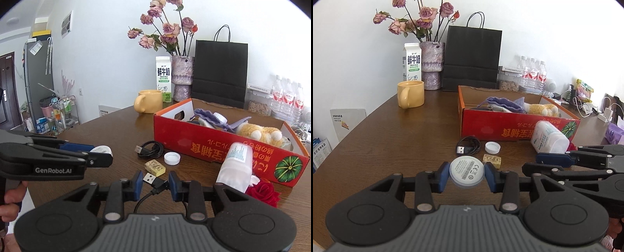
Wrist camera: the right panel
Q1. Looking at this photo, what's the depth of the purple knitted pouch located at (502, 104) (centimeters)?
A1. 33.8 centimeters

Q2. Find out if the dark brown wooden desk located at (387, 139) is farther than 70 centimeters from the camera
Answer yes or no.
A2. No

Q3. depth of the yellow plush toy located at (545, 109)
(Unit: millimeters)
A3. 323 millimeters

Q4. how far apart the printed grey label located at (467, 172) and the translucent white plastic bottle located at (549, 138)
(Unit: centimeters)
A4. 18.0 centimeters

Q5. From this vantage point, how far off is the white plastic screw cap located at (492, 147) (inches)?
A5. 11.2 inches

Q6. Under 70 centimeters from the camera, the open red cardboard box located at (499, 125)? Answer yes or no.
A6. Yes

